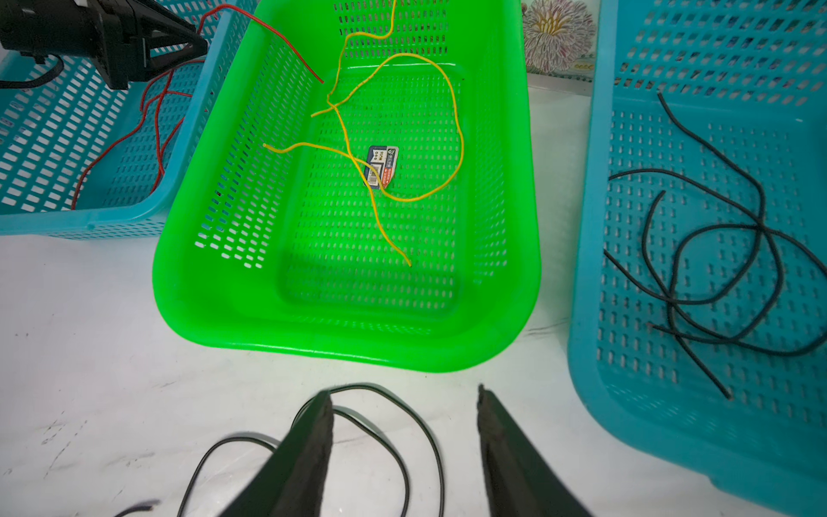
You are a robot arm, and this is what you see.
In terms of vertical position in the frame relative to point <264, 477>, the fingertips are further up.
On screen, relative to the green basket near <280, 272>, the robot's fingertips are lower.
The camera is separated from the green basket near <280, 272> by 291 mm.
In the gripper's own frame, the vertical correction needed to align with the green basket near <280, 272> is 62 mm down.
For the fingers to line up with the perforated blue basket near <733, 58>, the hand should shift 310 mm right.
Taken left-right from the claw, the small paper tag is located 26 mm left.
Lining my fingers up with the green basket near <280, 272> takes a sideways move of 127 mm left.
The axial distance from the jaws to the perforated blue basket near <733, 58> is 258 mm.
